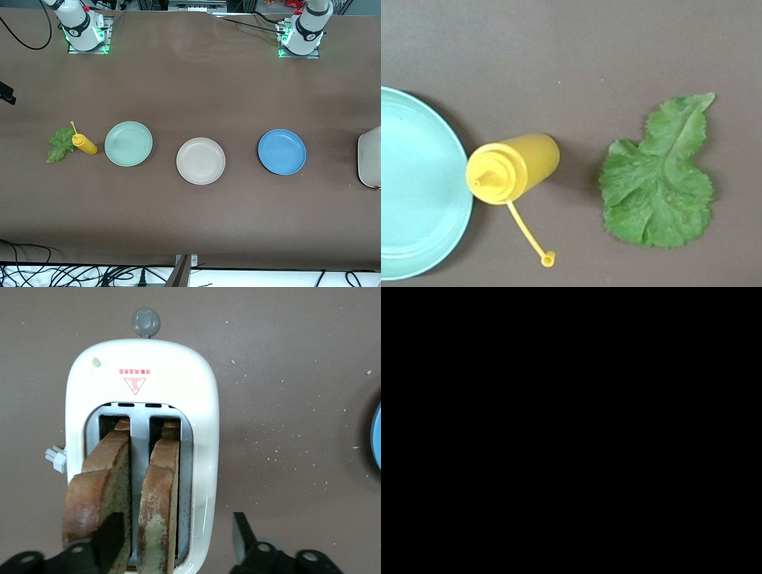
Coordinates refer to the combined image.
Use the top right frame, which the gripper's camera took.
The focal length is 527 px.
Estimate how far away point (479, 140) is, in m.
0.54
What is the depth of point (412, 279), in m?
0.57
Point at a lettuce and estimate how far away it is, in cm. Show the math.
Position in the image: (659, 177)
Edge pixels: (655, 246), (657, 108)
Apparent span = sqrt((657 - 655)**2 + (246 - 108)**2) = 138 px
Physical span ~ 14.2 cm
Distance from the camera = focal length * physical span / apparent span = 527 * 14.2 / 138 = 54.2 cm
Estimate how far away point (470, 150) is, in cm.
53.9
